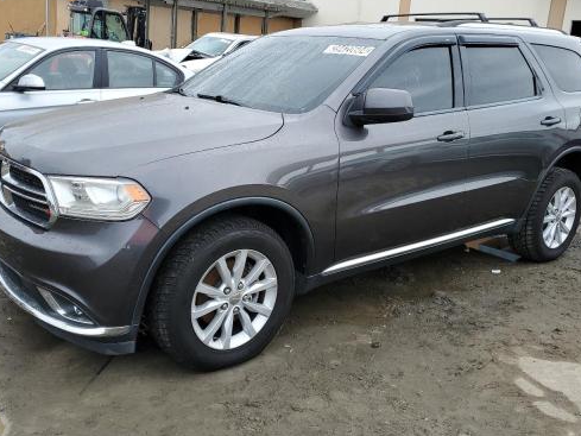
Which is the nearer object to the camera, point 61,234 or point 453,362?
point 61,234

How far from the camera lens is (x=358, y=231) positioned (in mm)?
3568

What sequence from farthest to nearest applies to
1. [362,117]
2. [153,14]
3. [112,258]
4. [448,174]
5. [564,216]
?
1. [153,14]
2. [564,216]
3. [448,174]
4. [362,117]
5. [112,258]

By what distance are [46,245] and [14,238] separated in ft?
0.85

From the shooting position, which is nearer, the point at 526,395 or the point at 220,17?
the point at 526,395

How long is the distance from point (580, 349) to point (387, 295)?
48.7 inches

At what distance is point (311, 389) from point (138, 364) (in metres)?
0.92

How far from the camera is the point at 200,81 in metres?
4.30

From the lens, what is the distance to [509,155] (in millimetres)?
4379

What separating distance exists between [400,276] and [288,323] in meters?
1.22

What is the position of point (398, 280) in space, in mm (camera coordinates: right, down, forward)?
(791, 461, 4612)

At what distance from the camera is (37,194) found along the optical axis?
9.77 ft

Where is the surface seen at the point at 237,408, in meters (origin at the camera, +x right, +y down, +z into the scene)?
(-0.25, 0.89, 2.96)

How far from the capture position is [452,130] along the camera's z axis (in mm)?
3971

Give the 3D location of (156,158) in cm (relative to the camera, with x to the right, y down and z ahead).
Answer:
(-62, -27, 289)

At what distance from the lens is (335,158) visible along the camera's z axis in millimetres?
3368

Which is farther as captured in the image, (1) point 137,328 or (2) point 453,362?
(2) point 453,362

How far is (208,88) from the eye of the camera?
4072mm

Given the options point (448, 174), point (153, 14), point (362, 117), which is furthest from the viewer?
point (153, 14)

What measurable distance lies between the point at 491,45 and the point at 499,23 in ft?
3.56

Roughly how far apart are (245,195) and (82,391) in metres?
1.23

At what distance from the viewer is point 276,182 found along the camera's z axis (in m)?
3.14

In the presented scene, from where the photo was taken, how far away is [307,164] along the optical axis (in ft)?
10.7
